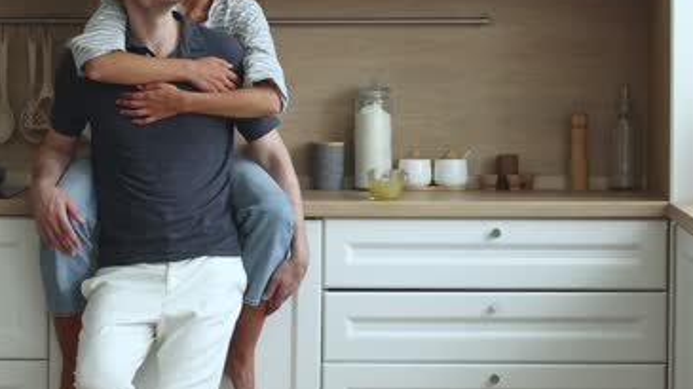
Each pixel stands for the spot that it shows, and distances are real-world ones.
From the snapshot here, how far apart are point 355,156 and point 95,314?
1040mm

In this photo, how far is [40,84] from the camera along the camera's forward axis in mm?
4750

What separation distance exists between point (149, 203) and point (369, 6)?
3.50 ft

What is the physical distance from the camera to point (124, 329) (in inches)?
155

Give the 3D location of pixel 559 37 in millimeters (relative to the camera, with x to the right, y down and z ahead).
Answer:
(549, -407, 4801)

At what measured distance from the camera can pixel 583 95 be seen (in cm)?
481

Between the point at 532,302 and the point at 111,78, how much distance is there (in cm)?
110

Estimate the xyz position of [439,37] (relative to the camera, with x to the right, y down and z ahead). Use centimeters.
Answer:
(24, -41, 481)

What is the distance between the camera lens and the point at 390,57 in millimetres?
4806

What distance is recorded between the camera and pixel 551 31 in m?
4.80

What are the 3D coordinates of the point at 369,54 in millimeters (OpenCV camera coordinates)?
(59, -366, 4803)

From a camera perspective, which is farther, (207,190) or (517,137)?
(517,137)

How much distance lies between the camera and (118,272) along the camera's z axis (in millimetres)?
3983

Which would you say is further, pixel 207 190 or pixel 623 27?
pixel 623 27

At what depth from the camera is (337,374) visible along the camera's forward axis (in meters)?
4.22

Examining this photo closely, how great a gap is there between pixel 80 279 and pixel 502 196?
3.53ft

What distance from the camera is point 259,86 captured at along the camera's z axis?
13.4ft

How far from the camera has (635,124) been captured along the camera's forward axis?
4.76 metres

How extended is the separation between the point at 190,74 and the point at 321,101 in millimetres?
874

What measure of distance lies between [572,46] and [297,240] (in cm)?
109
